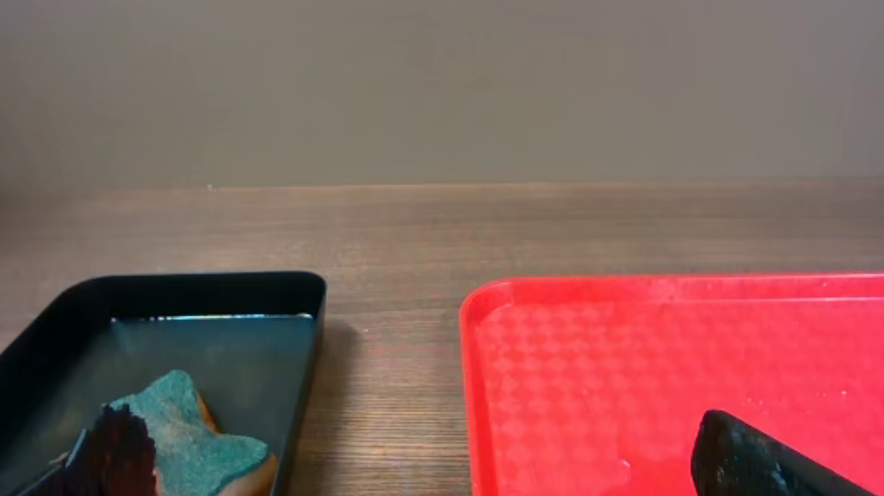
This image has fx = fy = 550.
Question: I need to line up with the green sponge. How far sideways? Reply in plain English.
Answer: For the green sponge: 4.0 in left.

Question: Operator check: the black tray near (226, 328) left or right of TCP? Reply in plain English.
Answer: Going by the photo, left.

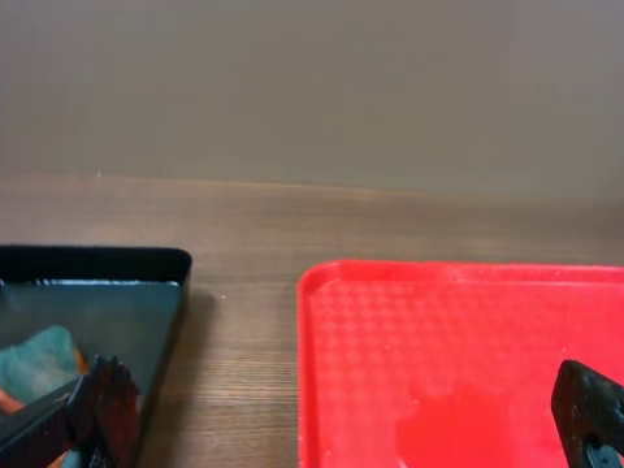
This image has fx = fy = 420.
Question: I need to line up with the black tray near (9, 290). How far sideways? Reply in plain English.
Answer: For the black tray: 11.1 in left.

